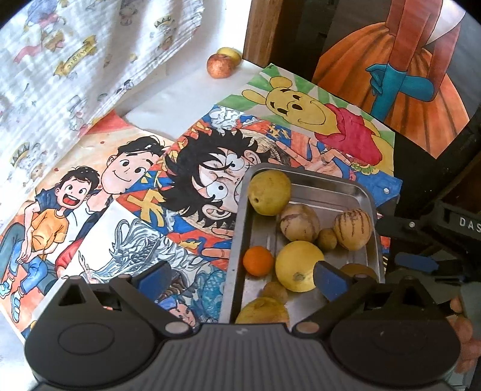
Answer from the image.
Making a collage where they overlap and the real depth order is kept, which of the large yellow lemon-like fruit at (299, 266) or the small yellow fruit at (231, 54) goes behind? the small yellow fruit
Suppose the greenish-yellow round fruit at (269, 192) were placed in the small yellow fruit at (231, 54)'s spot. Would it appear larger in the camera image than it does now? no
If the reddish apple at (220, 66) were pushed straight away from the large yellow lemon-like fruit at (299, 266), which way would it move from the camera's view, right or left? left
